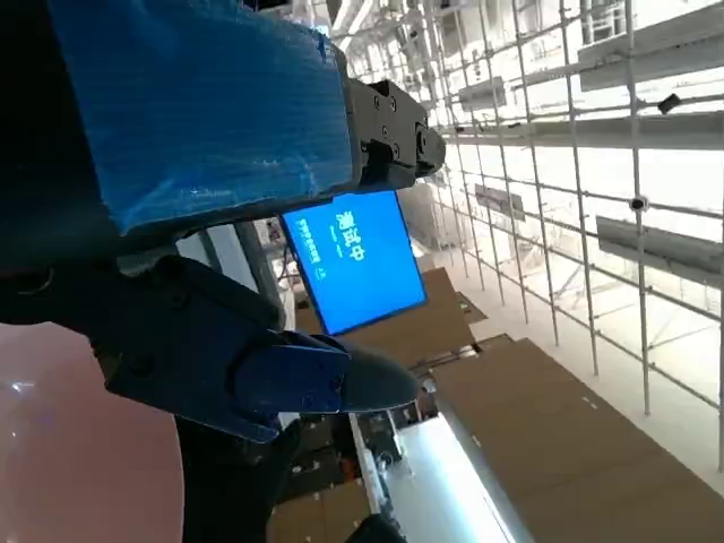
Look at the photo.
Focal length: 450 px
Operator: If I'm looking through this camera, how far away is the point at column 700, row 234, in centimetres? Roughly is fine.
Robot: 247
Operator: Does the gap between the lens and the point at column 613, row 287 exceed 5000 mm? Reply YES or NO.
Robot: NO.
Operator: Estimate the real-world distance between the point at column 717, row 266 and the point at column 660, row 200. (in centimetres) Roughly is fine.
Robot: 53
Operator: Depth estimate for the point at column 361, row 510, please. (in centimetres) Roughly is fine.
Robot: 233
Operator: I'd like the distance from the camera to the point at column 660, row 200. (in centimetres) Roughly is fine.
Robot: 269
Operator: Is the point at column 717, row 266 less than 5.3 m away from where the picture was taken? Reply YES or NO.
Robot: YES.
